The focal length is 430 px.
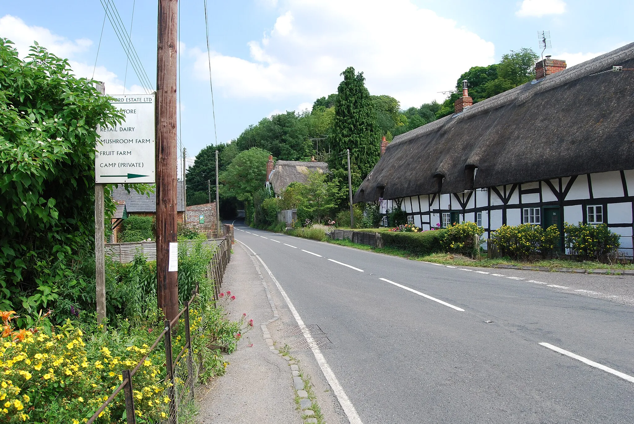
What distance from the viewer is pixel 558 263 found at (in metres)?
14.3

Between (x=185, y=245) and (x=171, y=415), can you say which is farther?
(x=185, y=245)

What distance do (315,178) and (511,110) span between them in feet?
81.3

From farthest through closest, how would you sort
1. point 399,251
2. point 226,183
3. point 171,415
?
point 226,183
point 399,251
point 171,415

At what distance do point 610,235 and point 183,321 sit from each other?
1403 centimetres

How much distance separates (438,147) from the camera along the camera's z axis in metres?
25.0

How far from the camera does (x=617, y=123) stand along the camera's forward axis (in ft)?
47.3

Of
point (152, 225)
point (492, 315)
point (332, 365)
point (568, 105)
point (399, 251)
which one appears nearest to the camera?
point (332, 365)

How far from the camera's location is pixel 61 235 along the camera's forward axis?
19.8ft

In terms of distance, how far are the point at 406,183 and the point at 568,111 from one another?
34.5 feet

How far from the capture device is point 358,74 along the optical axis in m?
44.4

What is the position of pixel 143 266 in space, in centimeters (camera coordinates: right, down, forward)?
(-293, 92, 731)

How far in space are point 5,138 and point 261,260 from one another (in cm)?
1557

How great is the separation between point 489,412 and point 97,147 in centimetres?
554

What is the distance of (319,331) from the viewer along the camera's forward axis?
7590 millimetres

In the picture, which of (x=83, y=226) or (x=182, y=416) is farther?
(x=83, y=226)

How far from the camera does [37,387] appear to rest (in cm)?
322

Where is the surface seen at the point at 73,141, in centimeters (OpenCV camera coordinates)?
(-286, -83, 508)

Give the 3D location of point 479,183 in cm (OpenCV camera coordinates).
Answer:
(735, -129, 1961)

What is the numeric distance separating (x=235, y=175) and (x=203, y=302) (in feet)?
228

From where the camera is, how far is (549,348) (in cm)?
603

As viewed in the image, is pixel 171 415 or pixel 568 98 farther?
pixel 568 98

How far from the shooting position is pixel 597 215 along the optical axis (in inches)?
605
